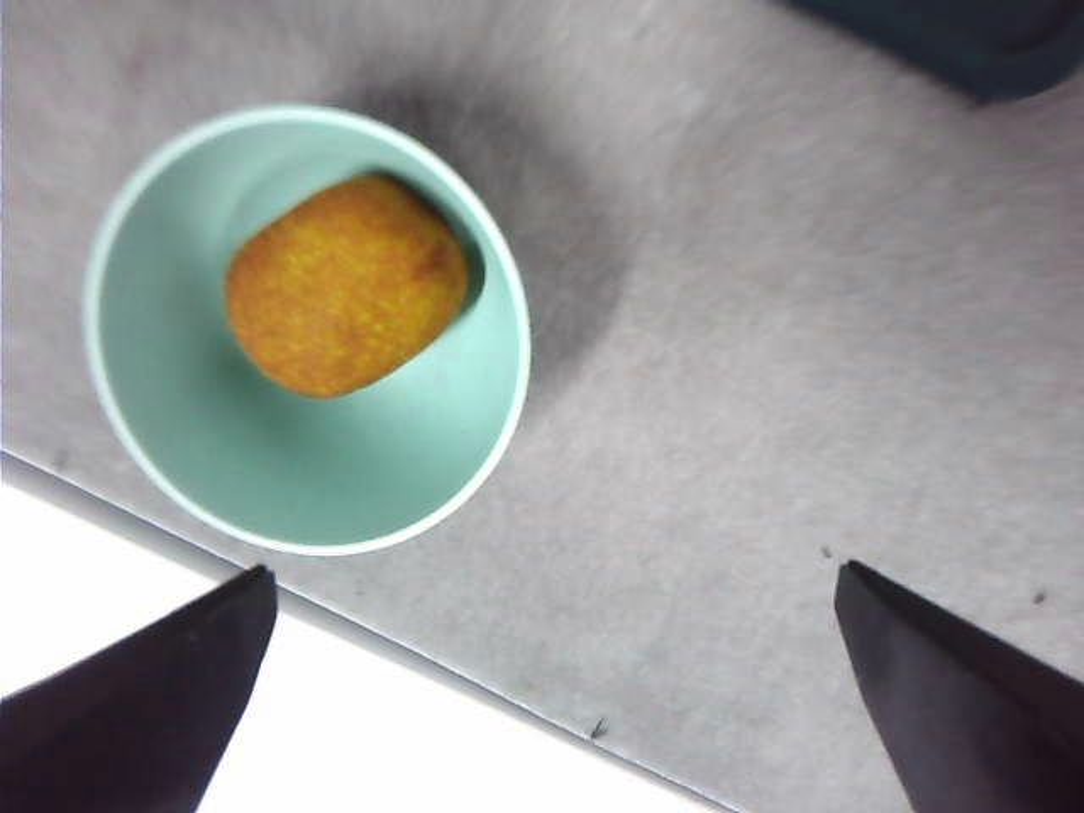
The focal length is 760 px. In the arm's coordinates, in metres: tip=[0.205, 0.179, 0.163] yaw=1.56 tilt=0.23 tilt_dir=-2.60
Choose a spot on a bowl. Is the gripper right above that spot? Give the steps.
Bowl: at (292, 473)
Where the gripper would land: (607, 421)
Offset right in the picture ≈ -0.097 m
Offset up in the picture ≈ -0.013 m
Picture right, in the arm's axes = (cos(yaw), sin(yaw)) = (cos(1.56), sin(1.56)) = (0.011, 1.000)
Picture up, in the arm's axes = (-sin(yaw), cos(yaw)) = (-1.000, 0.011)
Move = offset right × picture right + offset up × picture up = -0.097 × (0.011, 1.000) + (-0.013) × (-1.000, 0.011) = (0.012, -0.097) m
Target = tip + move = (0.205, 0.179) + (0.012, -0.097) = (0.217, 0.082) m
Length of the move = √(0.012² + (-0.097)²) = 0.098 m
Lined up (within 0.02 m)? 0.098 ≥ 0.02, so no
